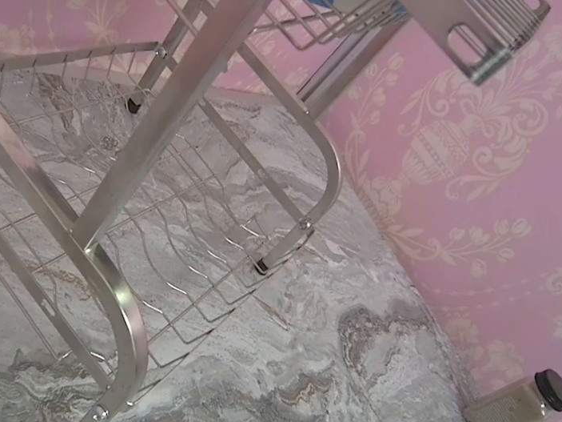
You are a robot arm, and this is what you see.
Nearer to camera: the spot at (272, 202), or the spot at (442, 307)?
the spot at (272, 202)
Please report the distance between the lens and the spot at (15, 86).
0.510 m
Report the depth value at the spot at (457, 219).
0.852 m
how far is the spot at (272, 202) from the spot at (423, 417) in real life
0.294 m
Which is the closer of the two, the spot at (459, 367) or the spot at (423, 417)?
the spot at (423, 417)
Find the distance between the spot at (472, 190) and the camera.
0.838 m
